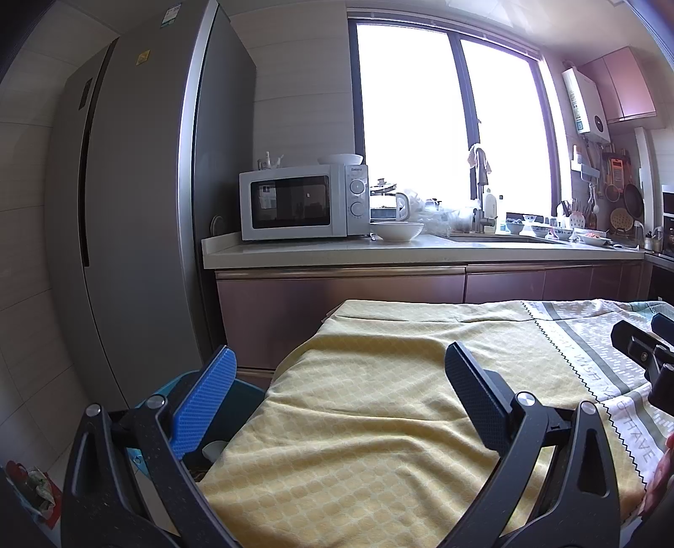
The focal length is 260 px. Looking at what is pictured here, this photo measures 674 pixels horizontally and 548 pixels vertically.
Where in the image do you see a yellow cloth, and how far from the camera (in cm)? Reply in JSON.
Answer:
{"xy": [378, 405], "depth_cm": 22.2}

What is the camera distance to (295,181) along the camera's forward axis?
2.677 feet

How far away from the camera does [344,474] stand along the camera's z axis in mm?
147

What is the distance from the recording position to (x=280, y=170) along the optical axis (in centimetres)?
80.9

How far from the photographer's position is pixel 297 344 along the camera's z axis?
729 mm

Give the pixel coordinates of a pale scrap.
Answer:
(212, 449)

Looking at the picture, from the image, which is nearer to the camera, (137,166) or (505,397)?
(505,397)

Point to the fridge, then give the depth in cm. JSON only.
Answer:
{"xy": [138, 211], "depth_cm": 55.0}

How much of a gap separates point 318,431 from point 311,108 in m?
1.30

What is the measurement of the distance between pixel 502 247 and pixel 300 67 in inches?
49.50

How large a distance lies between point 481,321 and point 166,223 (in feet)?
2.43

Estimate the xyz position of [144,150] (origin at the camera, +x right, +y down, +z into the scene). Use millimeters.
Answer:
(-549, -343, 513)

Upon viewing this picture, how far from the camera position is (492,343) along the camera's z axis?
31.5 centimetres

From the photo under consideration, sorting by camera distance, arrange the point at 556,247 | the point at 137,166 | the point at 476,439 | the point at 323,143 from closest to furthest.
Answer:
the point at 476,439 → the point at 137,166 → the point at 556,247 → the point at 323,143

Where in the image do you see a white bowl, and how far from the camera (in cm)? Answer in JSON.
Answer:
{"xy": [396, 230], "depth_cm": 80.2}

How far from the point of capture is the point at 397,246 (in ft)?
2.30

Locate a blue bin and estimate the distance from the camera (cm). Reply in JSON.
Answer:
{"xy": [247, 396], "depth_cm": 32.2}

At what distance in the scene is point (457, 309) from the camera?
0.45m

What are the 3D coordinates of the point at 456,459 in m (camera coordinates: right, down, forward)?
(0.089, 0.143, 0.146)

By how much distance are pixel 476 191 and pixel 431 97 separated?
600 millimetres

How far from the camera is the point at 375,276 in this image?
2.224 feet

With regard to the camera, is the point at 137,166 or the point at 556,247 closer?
the point at 137,166

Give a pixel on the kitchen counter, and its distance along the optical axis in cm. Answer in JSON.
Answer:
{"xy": [420, 248], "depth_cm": 66.5}
